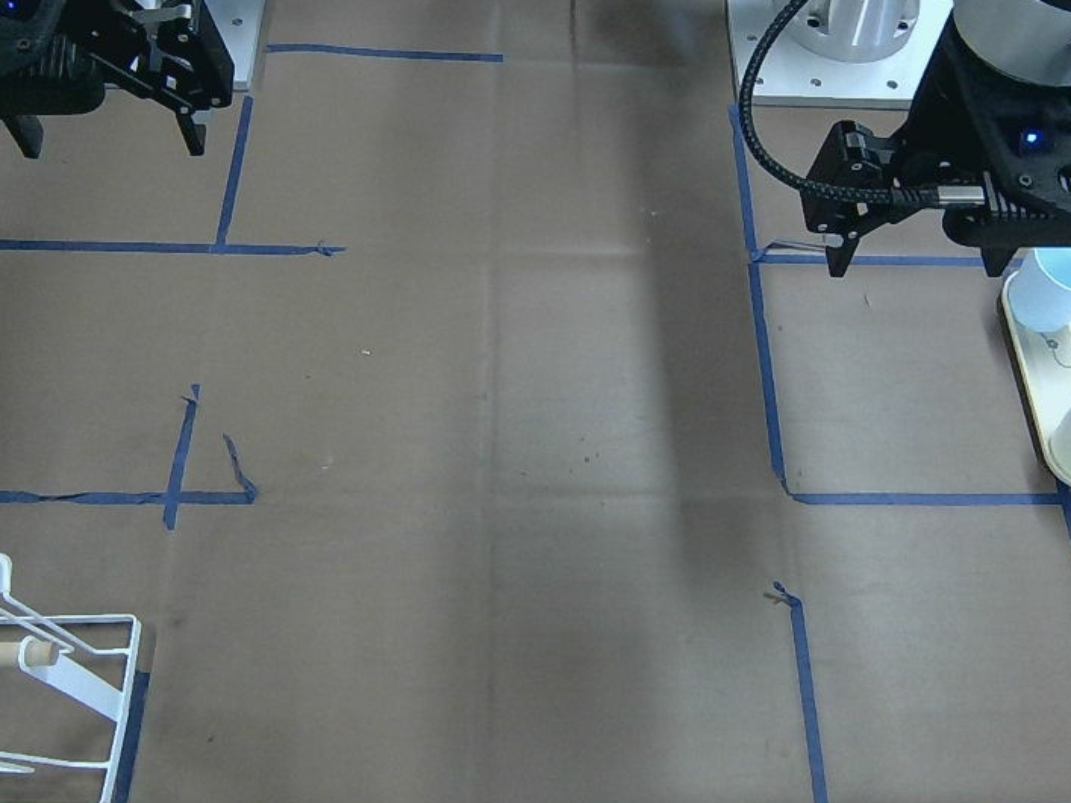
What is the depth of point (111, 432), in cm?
86.4
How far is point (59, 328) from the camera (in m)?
0.91
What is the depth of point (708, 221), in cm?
99.5
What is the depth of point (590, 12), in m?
1.12
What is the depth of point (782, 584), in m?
0.83
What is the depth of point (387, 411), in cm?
88.8
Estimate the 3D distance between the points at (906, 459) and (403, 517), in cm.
42.1
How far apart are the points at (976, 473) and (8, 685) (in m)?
0.77
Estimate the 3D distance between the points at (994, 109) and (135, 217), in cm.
78.8
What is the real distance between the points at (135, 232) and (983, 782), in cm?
83.5
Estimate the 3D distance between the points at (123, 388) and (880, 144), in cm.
65.6
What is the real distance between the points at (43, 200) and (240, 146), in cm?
18.4
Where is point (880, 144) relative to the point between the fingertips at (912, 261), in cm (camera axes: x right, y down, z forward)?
-4.4, -5.1, -8.8
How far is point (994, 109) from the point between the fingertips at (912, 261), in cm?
17.4
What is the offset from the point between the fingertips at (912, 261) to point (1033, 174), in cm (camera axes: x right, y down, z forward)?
-0.8, -2.2, -18.1
